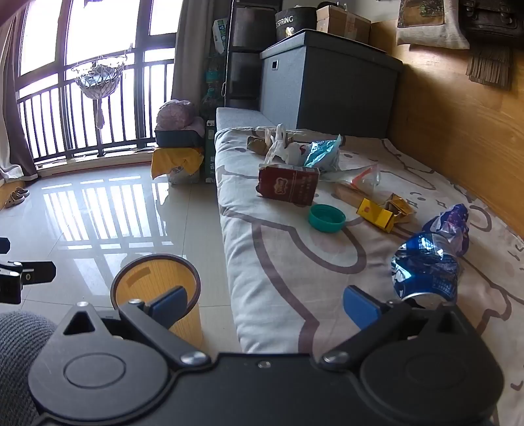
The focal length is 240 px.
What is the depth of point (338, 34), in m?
0.717
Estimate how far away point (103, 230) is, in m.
1.124
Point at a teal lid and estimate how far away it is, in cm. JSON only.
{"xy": [327, 218], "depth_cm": 32.8}
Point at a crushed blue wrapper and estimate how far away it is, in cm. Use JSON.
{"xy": [425, 265], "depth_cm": 19.7}
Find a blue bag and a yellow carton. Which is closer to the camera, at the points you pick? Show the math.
Blue bag: at (321, 154), depth ~ 41.9 cm
Yellow carton: at (377, 214), depth ~ 32.0 cm
Comparison: 32.0 < 41.9
Closer to the camera: yellow carton
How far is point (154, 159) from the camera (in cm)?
141.3
